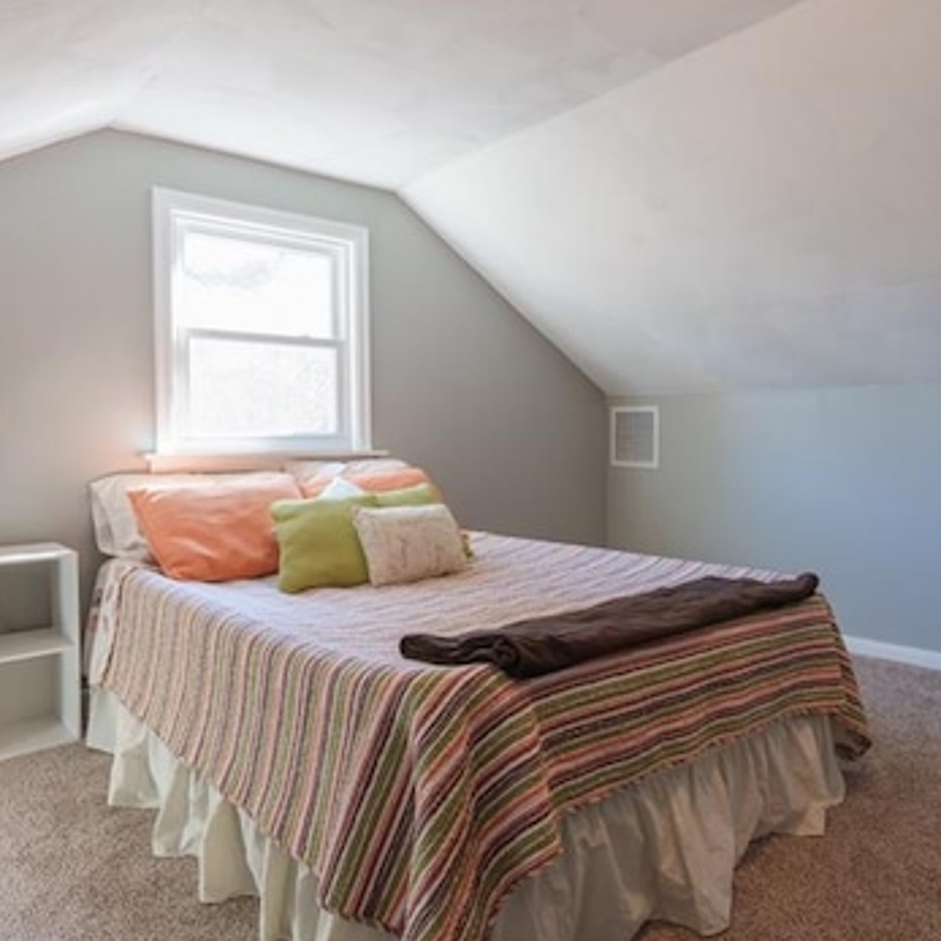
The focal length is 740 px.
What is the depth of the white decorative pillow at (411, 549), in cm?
248.8
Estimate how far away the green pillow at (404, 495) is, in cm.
285.2
